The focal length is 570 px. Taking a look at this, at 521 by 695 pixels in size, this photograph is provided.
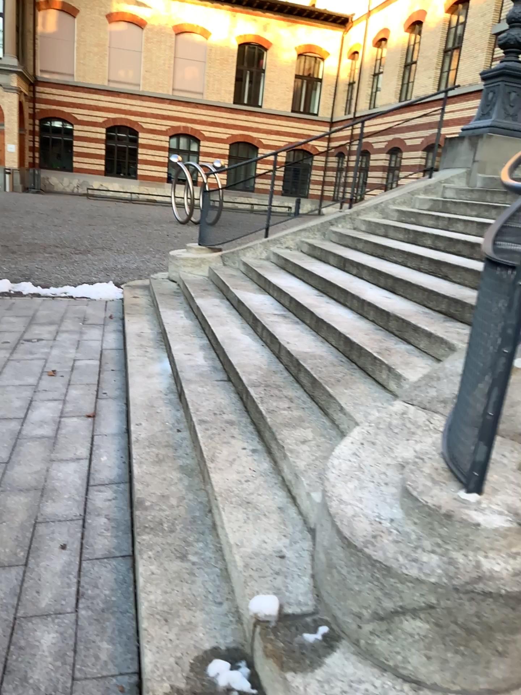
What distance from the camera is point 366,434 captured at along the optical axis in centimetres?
225

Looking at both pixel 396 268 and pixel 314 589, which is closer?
pixel 314 589

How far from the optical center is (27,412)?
12.1 ft

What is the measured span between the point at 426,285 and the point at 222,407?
5.48 ft

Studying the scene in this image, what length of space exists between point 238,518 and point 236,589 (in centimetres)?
31

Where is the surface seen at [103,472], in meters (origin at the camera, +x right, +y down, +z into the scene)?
(-0.84, 0.71, 3.04)

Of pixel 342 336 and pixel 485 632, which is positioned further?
pixel 342 336

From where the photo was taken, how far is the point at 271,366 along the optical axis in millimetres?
3623

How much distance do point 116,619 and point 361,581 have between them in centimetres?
97

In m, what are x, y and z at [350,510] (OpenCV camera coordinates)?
(0.28, 0.53, 1.77)

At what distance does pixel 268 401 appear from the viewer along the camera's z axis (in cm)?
306

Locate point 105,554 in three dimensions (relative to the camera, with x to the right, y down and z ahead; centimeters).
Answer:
(-65, 90, 239)

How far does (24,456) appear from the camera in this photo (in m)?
3.18

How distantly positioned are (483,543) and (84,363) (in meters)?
3.68

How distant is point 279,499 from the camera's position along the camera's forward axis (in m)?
2.39

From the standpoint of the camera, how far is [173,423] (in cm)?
335

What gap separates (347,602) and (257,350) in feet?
7.85

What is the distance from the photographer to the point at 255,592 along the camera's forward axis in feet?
6.34

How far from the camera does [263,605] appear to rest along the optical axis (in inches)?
68.7

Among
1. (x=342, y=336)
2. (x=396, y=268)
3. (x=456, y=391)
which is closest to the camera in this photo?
(x=456, y=391)

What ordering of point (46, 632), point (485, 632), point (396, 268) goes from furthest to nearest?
point (396, 268) > point (46, 632) > point (485, 632)

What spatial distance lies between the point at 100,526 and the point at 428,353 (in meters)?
1.89

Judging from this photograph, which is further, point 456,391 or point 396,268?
point 396,268
